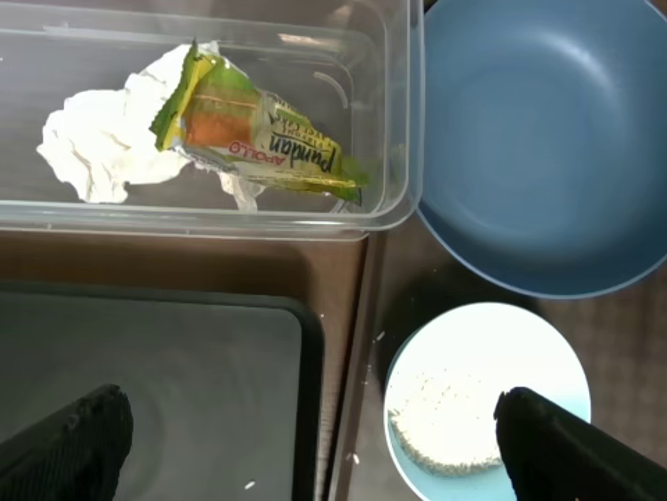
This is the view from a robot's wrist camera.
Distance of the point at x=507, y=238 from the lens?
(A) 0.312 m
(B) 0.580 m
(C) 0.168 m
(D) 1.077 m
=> (A)
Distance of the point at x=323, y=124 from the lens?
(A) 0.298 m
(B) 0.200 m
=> (A)
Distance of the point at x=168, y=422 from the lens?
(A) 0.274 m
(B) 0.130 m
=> (A)
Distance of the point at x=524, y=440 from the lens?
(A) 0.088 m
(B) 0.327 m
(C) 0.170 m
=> (A)
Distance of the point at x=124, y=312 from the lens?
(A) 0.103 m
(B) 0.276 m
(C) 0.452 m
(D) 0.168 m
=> (B)
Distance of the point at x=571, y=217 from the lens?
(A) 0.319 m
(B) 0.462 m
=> (A)
